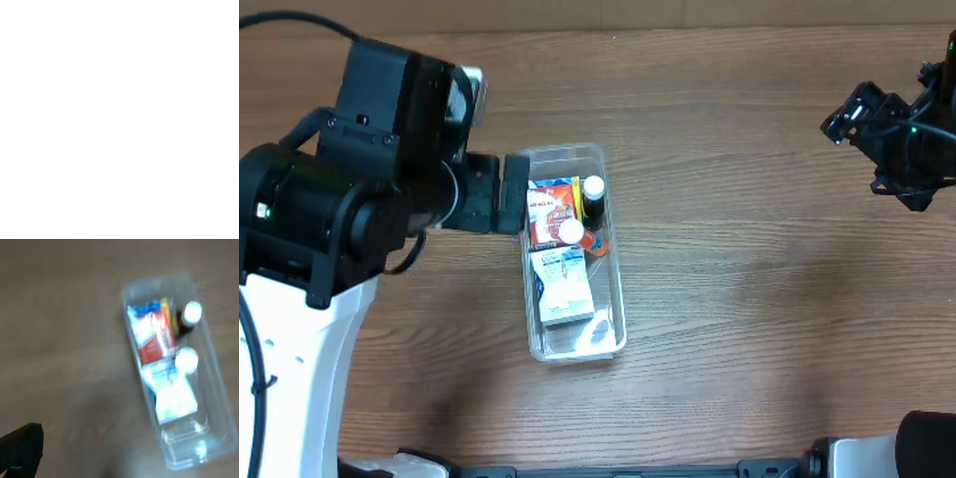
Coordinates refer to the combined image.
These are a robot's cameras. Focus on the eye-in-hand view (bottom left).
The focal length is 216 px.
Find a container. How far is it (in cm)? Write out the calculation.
Pixel: (214, 391)
Edge pixels: (152, 278), (205, 462)
Span in the image = √((205 − 152)² + (462 − 278)²) = 191 px
Physical span ≈ 41.2 cm
Depth = focal length × physical span ÷ span in the image = 216 × 41.2 ÷ 191 = 46.6 cm
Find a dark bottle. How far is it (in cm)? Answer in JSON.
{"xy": [190, 313], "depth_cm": 35.3}
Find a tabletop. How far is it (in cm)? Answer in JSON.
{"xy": [32, 326], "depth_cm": 45.2}
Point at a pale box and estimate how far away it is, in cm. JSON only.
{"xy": [174, 400], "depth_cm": 44.0}
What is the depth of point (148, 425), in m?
0.451
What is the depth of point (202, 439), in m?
0.455
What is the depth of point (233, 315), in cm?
48.2
